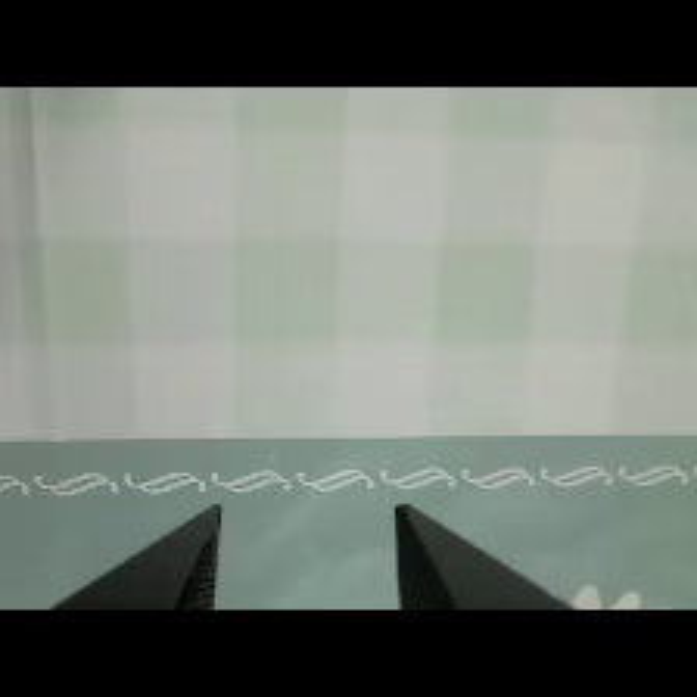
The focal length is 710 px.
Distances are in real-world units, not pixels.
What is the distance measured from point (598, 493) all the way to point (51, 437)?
250 millimetres

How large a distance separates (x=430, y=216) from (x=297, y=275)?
6.1cm

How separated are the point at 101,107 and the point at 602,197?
8.15 inches

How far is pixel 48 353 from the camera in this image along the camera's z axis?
28.9 cm

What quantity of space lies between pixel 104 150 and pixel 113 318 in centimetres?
6.5

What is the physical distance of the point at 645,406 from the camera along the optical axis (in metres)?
0.329

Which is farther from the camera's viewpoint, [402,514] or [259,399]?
[259,399]

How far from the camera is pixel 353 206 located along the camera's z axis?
290 millimetres

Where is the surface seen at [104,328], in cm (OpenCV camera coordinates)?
(-8.1, -2.4, 29.0)

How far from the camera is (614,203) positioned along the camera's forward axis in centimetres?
30.4

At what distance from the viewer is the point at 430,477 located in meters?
0.326

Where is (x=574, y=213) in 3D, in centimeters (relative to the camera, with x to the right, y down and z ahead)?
(11.5, -7.4, 30.3)

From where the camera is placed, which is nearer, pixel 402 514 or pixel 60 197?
pixel 402 514

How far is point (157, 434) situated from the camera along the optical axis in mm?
304

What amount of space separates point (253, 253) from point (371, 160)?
61 mm

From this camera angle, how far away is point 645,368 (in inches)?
12.78

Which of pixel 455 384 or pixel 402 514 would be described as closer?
pixel 402 514

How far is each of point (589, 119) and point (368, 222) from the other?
100mm

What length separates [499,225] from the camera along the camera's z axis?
30.0cm

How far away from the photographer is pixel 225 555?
0.323 meters

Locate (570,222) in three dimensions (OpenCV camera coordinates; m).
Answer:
(0.114, -0.070, 0.303)
